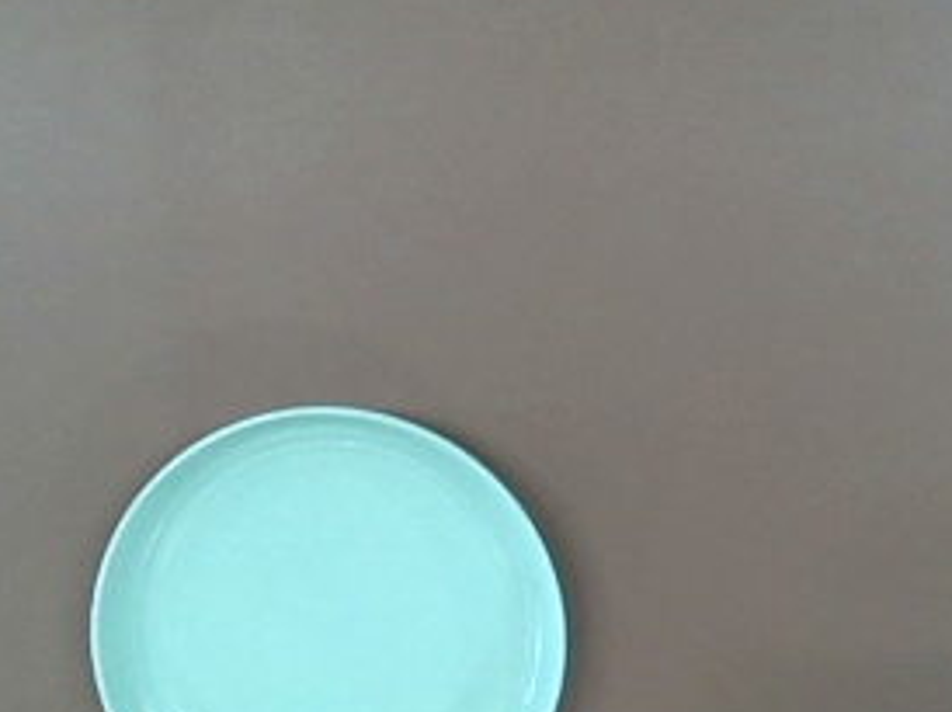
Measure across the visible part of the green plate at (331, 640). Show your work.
Real size ≈ 19.9 cm
Opposite edges: (92, 637), (568, 637)
Apparent size = 568 − 92 = 476 px
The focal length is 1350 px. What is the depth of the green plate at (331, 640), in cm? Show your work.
Depth = focal length × real size / apparent size = 1350 × 19.9 / 476 = 56.4 cm
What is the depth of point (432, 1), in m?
0.55
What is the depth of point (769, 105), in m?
0.55
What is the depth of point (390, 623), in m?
0.58
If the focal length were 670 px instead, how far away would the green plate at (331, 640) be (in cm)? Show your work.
Depth = focal length × real size / apparent size = 670 × 19.9 / 476 = 28.0 cm
